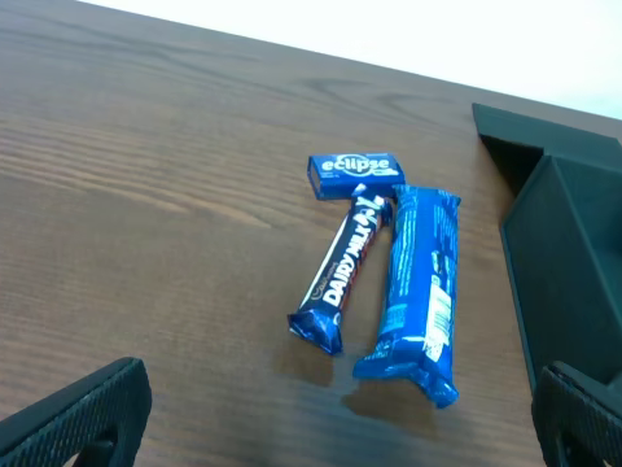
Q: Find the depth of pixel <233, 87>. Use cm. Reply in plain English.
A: 46.6 cm, roughly.
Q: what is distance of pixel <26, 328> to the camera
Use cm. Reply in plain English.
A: Pixel <26, 328> sits about 24.0 cm away.
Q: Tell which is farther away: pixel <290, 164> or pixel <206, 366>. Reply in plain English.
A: Pixel <290, 164>, by depth.
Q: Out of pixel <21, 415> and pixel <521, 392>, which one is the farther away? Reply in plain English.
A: I'd go with pixel <521, 392>.
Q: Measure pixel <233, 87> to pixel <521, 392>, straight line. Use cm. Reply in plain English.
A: I'd say 39.8 cm.
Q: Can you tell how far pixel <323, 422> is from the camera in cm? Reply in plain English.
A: Estimated at 22.5 cm.
